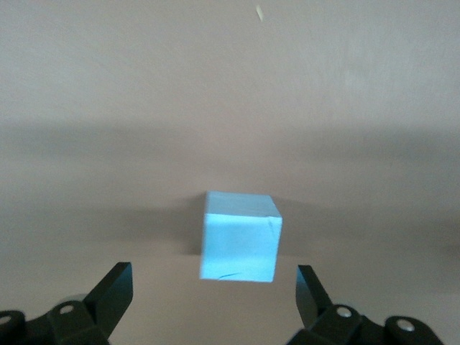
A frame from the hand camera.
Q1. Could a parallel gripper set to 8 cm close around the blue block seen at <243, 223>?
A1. yes

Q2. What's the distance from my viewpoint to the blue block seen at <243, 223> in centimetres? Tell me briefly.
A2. About 20.5 cm from the camera.

